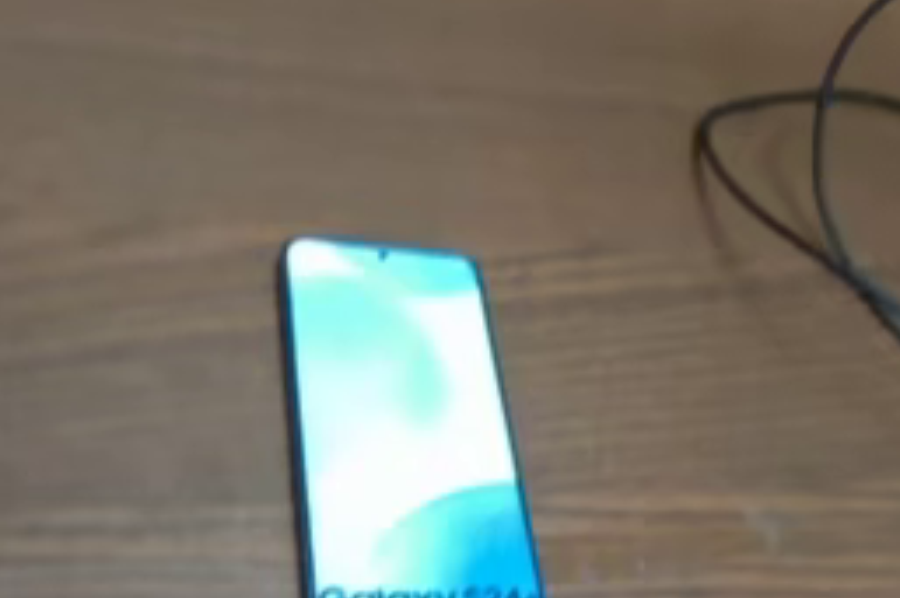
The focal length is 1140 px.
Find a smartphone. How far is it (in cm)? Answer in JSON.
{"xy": [411, 484], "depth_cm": 36.8}
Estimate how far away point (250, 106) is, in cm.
45.3
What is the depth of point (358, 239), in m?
0.431
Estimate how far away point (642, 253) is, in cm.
48.4
